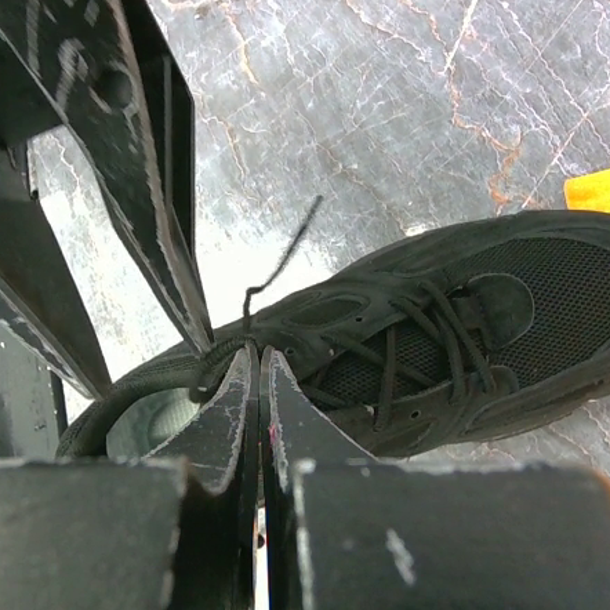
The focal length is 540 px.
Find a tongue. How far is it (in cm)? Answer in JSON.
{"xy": [494, 304], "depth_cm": 20.8}
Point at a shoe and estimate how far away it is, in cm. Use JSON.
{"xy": [469, 331], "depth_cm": 20.8}
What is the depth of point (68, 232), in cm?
38.6
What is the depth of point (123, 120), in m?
0.106
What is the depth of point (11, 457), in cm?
37.0
